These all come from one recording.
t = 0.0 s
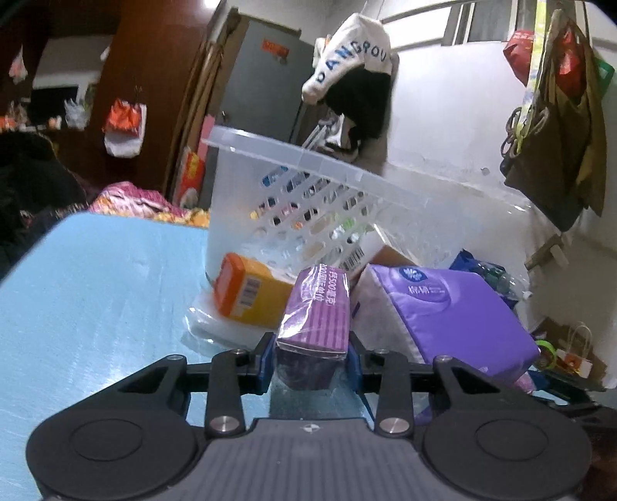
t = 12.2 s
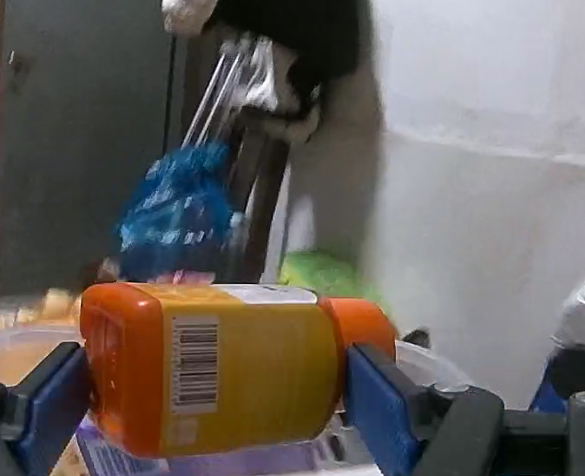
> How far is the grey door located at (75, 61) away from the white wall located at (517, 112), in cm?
~198.5 centimeters.
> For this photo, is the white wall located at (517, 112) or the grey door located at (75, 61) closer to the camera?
The white wall.
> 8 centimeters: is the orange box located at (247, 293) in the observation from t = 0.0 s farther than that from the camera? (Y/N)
Y.
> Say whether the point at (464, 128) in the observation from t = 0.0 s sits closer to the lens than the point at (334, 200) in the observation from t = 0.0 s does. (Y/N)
N.
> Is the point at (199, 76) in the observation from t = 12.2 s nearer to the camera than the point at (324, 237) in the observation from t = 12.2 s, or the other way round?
The point at (324, 237) in the observation from t = 12.2 s.
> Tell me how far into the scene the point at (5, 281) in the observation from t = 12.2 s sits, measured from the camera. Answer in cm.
~251.9 centimeters.
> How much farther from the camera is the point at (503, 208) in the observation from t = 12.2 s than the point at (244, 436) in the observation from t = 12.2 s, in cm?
~93.7 centimeters.
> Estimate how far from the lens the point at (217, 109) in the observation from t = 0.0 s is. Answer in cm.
~217.1 centimeters.
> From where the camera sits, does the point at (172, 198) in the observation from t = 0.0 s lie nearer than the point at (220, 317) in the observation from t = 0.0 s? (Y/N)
N.
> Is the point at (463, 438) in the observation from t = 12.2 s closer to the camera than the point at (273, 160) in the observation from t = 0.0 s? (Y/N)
Y.
